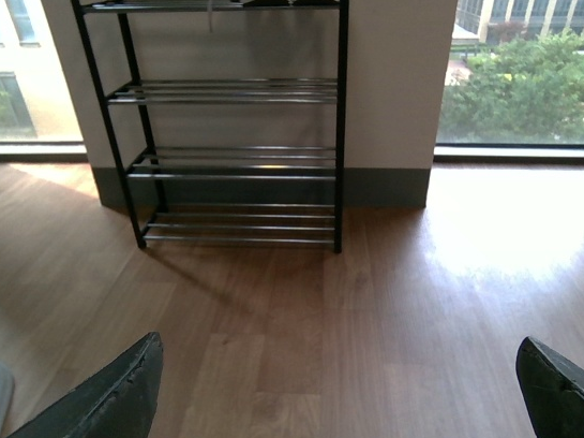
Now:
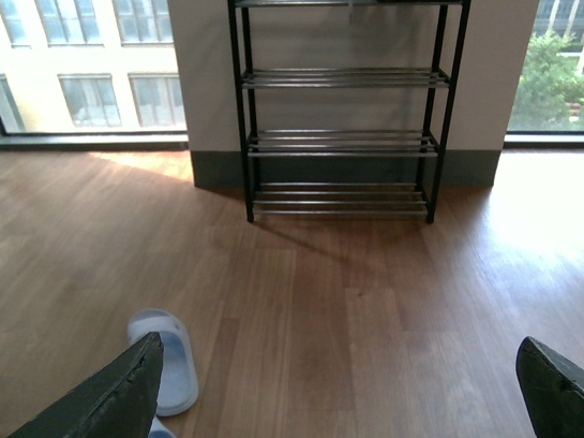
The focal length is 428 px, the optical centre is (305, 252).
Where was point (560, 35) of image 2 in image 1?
[578, 33]
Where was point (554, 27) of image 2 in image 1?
[571, 24]
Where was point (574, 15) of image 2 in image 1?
out of view
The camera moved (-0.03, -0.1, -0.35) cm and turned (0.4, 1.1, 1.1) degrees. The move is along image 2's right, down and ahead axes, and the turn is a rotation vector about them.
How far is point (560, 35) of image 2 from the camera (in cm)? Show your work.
Match in image 1: (578, 33)
Lens distortion: small
Corrected for the turn = (578, 33) rotated by (-0.4, -1.1, -1.1) degrees = (562, 34)
Shift in x = 562 - 560 = 2 px, too small to triangulate
Depth ≈ 139.2 cm
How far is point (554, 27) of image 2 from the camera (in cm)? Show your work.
Match in image 1: (571, 24)
Lens distortion: small
Corrected for the turn = (571, 24) rotated by (-0.4, -1.1, -1.1) degrees = (554, 26)
Shift in y = 26 - 27 = -1 px, too small to triangulate
Depth ≈ 137.6 cm
